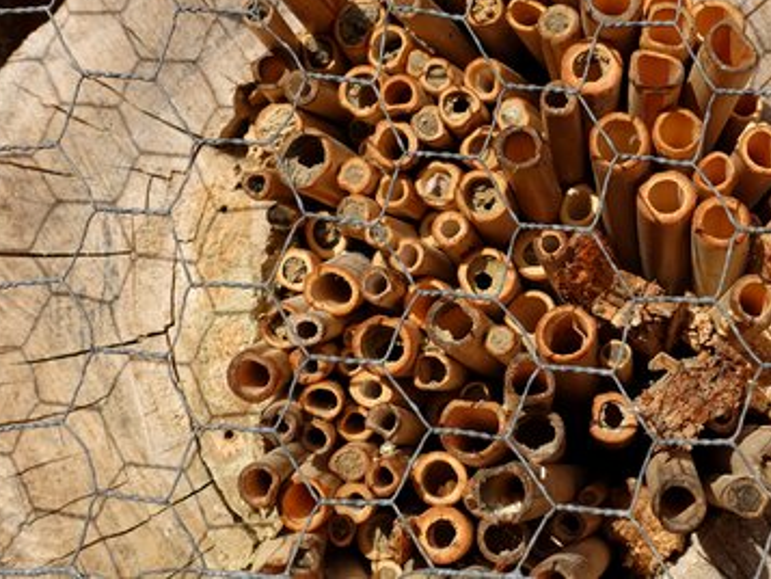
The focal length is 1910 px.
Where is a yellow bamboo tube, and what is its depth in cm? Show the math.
Pixel: (620, 178)
Endpoints: (618, 113), (627, 268)
Apparent size = sqrt((627 - 618)**2 + (268 - 113)**2) = 155 px
True size ~ 2.7 cm
Distance from the camera = focal length * true size / apparent size = 1910 * 2.7 / 155 = 33.3 cm
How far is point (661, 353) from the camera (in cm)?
33.6
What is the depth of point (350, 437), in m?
0.34
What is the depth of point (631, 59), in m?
0.33
